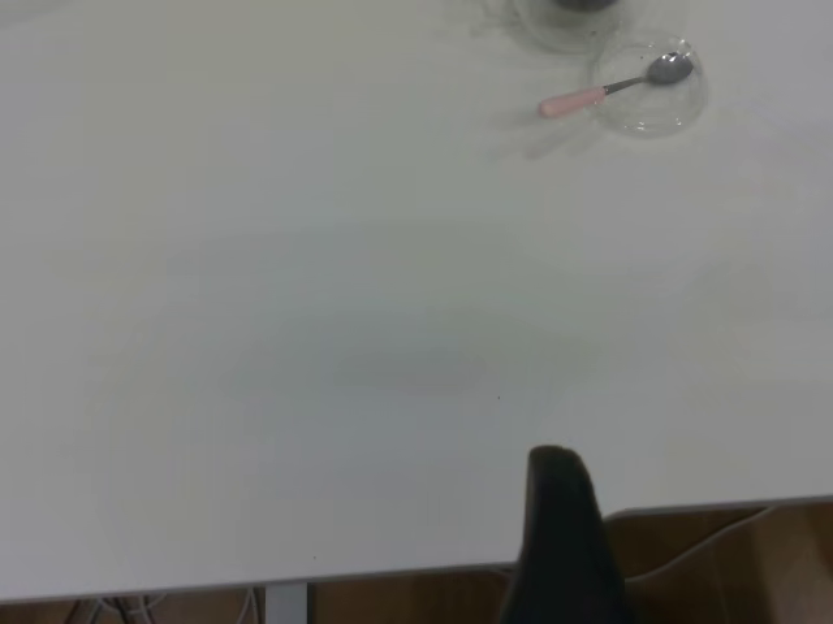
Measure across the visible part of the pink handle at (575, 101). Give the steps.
Real span ≈ 4.9 cm
Opposite edges: (539, 111), (604, 94)
Span in pixels = √((604 - 539)² + (111 - 94)²) = 67 px
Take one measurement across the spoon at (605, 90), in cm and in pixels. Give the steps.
Real span ≈ 12.0 cm
Opposite edges: (539, 112), (690, 62)
Span in pixels = √((690 - 539)² + (112 - 62)²) = 159 px
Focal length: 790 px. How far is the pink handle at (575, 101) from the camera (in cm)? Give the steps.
Depth = focal length · real span / span in pixels = 790 · 4.9 / 67 = 57.8 cm
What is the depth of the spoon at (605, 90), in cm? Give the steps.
Depth = focal length · real span / span in pixels = 790 · 12.0 / 159 = 59.6 cm
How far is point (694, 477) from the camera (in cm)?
46.6
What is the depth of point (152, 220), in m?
0.548
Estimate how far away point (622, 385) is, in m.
0.491
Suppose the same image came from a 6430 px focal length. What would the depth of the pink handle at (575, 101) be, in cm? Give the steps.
Depth = focal length · real span / span in pixels = 6430 · 4.9 / 67 = 470.3 cm
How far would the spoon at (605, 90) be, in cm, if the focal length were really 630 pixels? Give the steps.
Depth = focal length · real span / span in pixels = 630 · 12.0 / 159 = 47.5 cm
